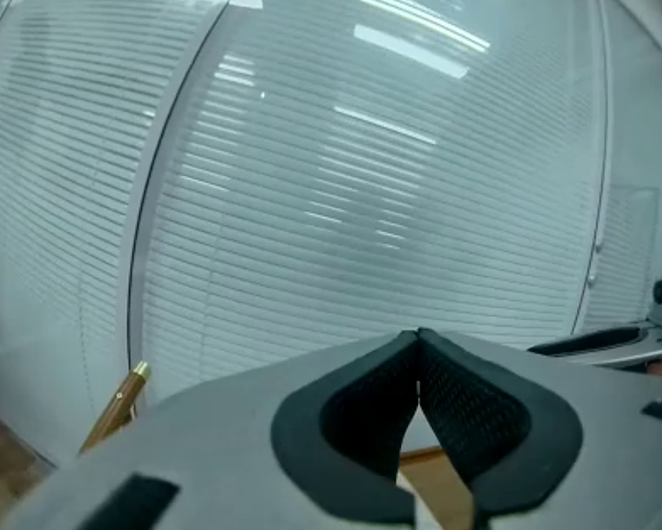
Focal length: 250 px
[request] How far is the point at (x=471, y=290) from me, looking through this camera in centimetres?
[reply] approx. 51.2 centimeters
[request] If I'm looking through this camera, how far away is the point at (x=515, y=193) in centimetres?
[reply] approx. 45.5 centimeters
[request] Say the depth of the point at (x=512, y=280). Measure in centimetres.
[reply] approx. 50.3 centimeters
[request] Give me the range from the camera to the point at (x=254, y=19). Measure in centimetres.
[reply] approx. 38.9 centimeters
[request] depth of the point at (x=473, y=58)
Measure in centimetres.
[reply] approx. 38.5 centimeters
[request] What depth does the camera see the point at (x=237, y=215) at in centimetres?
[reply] approx. 48.6 centimeters
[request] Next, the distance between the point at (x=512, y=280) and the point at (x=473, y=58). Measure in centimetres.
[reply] approx. 54.7 centimeters
